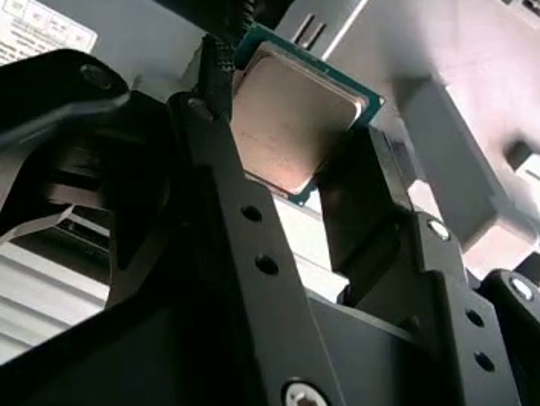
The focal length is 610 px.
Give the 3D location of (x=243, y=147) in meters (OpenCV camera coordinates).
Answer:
(-0.007, -0.014, 0.151)

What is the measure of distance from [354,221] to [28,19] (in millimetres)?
121

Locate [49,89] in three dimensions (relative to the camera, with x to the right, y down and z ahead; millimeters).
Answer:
(-36, -19, 97)

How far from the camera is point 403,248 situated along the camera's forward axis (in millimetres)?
121

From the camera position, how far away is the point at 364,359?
8.7 centimetres

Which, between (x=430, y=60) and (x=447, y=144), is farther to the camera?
(x=430, y=60)

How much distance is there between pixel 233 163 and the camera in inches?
4.02

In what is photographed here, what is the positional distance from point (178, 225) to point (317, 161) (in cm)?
6.7

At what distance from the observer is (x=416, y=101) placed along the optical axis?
14.27 inches

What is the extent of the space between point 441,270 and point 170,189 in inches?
1.93

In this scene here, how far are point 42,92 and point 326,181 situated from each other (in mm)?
81

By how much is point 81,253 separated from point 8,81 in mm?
327

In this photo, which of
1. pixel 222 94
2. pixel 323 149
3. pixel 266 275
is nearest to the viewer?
pixel 266 275

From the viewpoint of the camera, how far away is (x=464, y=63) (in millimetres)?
356

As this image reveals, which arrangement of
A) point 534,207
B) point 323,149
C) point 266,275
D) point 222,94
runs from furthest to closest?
point 534,207, point 323,149, point 222,94, point 266,275

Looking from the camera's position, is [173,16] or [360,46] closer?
[173,16]

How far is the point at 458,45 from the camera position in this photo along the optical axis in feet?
1.146

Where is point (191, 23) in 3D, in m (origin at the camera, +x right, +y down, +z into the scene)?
(-0.024, -0.056, 0.185)

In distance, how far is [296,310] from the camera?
79mm

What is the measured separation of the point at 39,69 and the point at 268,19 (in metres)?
0.138

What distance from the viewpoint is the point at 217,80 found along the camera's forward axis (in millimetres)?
129

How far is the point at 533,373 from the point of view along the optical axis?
110 millimetres

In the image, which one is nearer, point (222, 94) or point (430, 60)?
point (222, 94)
